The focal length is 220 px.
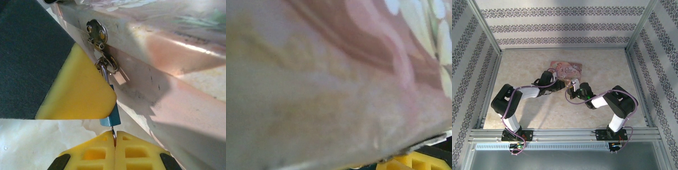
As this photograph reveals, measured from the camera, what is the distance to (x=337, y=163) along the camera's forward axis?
7.5 centimetres

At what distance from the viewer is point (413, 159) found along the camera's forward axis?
118mm

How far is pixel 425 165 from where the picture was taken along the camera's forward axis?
0.383ft

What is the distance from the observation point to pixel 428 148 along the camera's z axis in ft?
0.407
